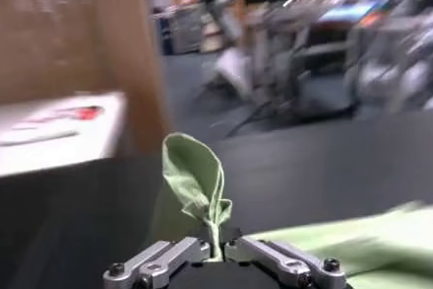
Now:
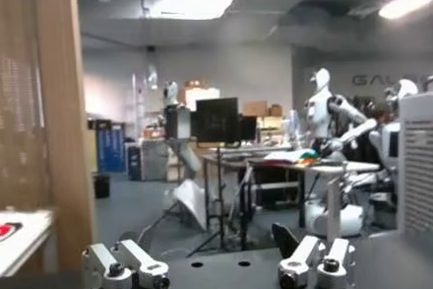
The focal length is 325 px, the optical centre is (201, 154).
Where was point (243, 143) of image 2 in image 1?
[288, 2]
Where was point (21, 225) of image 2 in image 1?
[99, 108]
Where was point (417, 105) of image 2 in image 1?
out of view
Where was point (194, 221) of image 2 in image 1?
[238, 93]
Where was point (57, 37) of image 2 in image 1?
out of view
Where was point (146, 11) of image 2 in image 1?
out of view
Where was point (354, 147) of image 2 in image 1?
out of view
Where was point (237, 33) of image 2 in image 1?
out of view
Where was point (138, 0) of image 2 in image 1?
out of view
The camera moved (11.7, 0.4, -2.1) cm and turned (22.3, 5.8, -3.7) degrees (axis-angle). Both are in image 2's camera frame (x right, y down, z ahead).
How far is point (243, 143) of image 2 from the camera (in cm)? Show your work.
Match in image 1: (288, 2)
Lens distortion: small
With the camera's turn undone = (288, 2) rotated by (-22.3, -5.8, 3.7) degrees = (252, 144)
Disparity in x = 252 − 243 = 9 px, too small to triangulate
Depth by eye ≈ 432.1 cm
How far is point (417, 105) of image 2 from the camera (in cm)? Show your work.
Match in image 1: out of view, so can't triangulate
Depth by eye ≈ 137.5 cm
